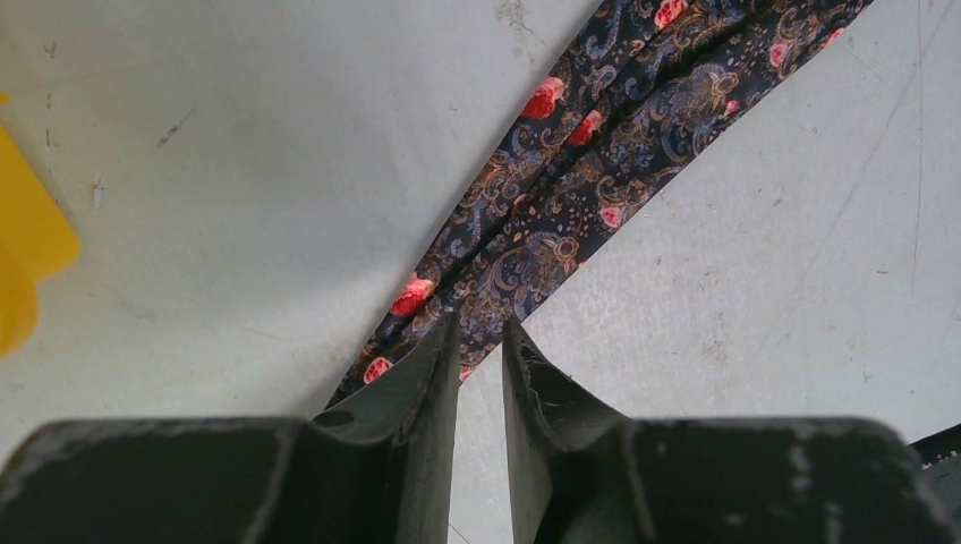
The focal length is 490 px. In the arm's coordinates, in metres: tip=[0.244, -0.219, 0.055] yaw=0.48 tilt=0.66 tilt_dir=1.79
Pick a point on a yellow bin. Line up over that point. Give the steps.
Yellow bin: at (37, 240)
Where the gripper would land: (456, 294)
Error right in the image ≈ -0.131 m
Error up in the image ≈ 0.026 m
Image right, in the arm's axes = (cos(yaw), sin(yaw)) = (cos(0.48), sin(0.48)) = (0.887, 0.462)
Image up, in the arm's axes = (-sin(yaw), cos(yaw)) = (-0.462, 0.887)
Move = error right × image right + error up × image up = -0.131 × (0.887, 0.462) + 0.026 × (-0.462, 0.887) = (-0.128, -0.037) m
Target = tip + move = (0.244, -0.219) + (-0.128, -0.037) = (0.116, -0.256) m
Distance to move = √((-0.128)² + (-0.037)²) = 0.133 m
Lined up already (within 0.02 m)? 0.133 ≥ 0.02, so no
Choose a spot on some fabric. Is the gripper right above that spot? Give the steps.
Fabric: at (669, 65)
Where the gripper would land: (456, 294)
Error right in the image ≈ 0.081 m
Error up in the image ≈ 0.085 m
Image right, in the arm's axes = (cos(yaw), sin(yaw)) = (cos(0.48), sin(0.48)) = (0.887, 0.462)
Image up, in the arm's axes = (-sin(yaw), cos(yaw)) = (-0.462, 0.887)
Move = error right × image right + error up × image up = 0.081 × (0.887, 0.462) + 0.085 × (-0.462, 0.887) = (0.033, 0.113) m
Target = tip + move = (0.244, -0.219) + (0.033, 0.113) = (0.277, -0.106) m
Distance to move = √(0.033² + 0.113²) = 0.118 m
Lined up (within 0.02 m)? 0.118 ≥ 0.02, so no
